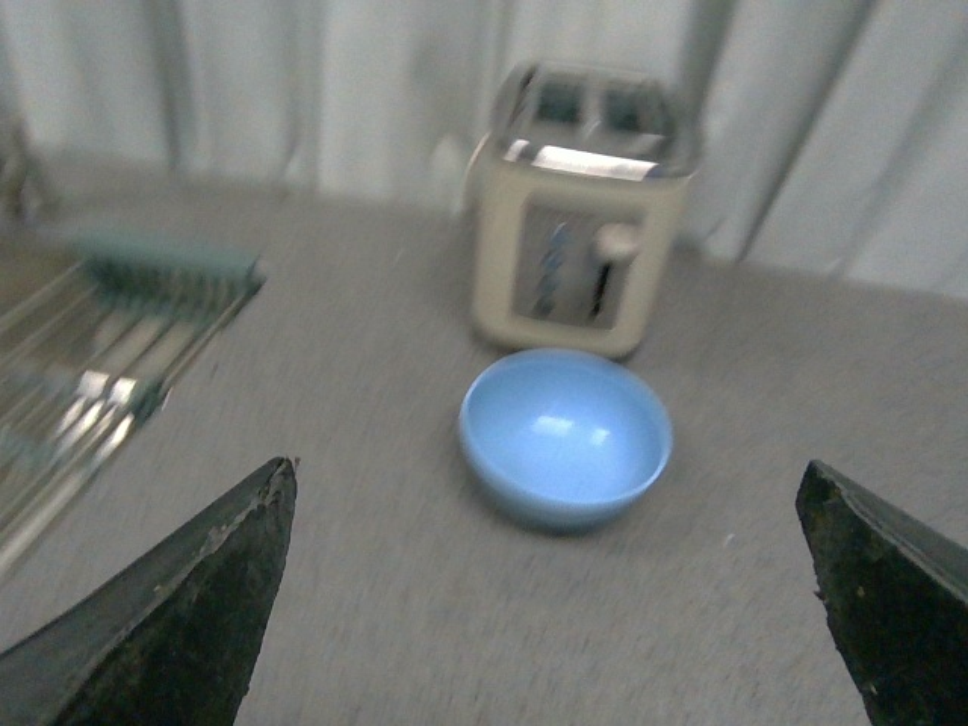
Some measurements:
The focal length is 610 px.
The distance from the gripper fingertips to the blue bowl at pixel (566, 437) is what? Measure in inches. Return JSON. -> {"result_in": 14.0}
